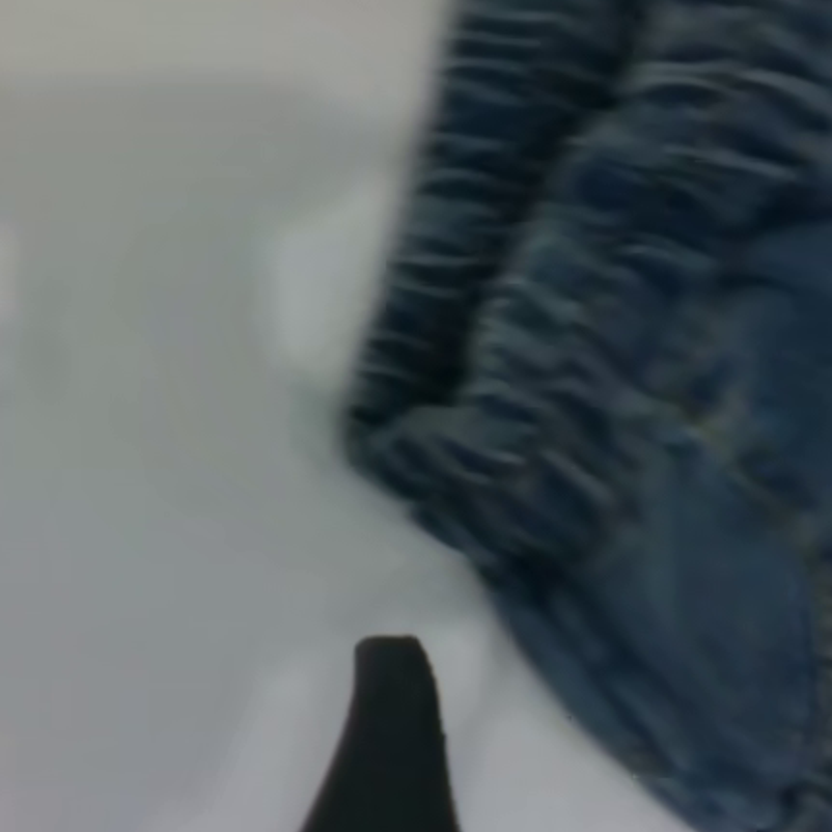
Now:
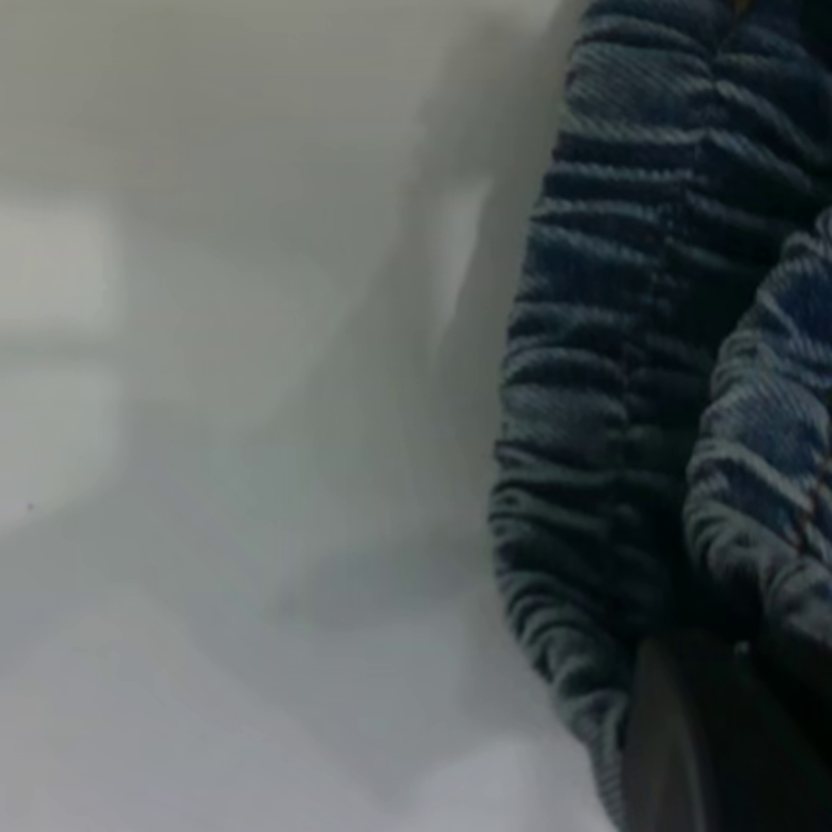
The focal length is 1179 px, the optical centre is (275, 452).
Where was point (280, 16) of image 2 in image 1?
out of view
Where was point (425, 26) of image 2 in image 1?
out of view
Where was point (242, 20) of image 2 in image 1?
out of view
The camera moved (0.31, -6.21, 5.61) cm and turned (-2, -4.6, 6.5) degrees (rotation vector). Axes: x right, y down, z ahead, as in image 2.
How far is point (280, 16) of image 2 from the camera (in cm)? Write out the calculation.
In image 1: out of view, so can't triangulate
Depth by eye ≈ 26.3 cm
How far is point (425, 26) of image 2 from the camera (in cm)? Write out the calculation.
In image 1: out of view, so can't triangulate
Depth by eye ≈ 26.6 cm
